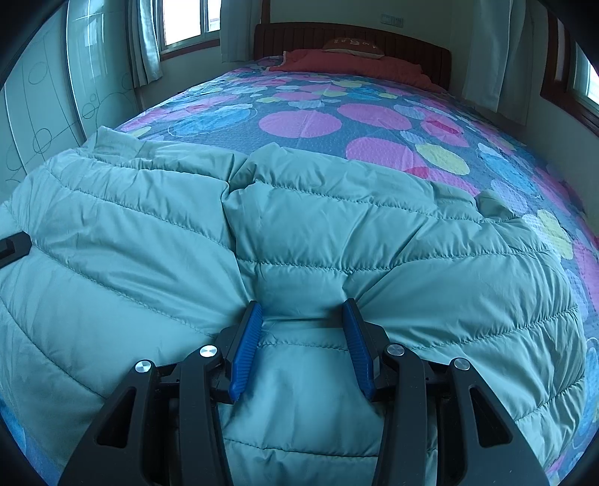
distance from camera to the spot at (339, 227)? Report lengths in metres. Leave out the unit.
0.129

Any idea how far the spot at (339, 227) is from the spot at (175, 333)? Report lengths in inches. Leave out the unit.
4.1

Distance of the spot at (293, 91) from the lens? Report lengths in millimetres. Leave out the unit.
519

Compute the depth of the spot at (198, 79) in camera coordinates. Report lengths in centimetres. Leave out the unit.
141.4

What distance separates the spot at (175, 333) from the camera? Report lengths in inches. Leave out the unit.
3.6

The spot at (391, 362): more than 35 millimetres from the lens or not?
yes

